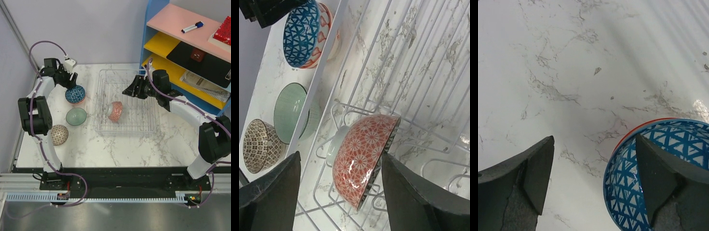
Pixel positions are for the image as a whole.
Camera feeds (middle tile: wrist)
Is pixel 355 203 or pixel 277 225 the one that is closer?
pixel 277 225

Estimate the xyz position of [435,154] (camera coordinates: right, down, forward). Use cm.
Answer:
(10.2, 4.9, 30.2)

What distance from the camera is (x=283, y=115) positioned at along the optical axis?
0.471 metres

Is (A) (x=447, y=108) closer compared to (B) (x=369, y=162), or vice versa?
(B) (x=369, y=162)

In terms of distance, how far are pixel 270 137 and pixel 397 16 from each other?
32.1 cm

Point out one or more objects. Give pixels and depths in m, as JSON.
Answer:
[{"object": "red bowl", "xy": [366, 159], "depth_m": 0.221}]

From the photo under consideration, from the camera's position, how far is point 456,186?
0.922 feet

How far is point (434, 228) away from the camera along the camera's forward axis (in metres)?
0.063

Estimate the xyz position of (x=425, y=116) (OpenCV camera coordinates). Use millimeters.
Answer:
(92, 2, 319)

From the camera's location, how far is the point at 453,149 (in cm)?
28.9

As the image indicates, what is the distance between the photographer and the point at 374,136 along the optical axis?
23.0 centimetres

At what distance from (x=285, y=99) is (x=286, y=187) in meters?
0.376

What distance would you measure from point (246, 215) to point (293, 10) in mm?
411

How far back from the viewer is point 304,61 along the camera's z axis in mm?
390

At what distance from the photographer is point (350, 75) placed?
42.0 cm

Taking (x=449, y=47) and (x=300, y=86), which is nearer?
(x=449, y=47)

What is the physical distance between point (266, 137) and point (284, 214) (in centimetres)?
39.6

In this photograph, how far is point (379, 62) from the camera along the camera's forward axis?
1.252 feet
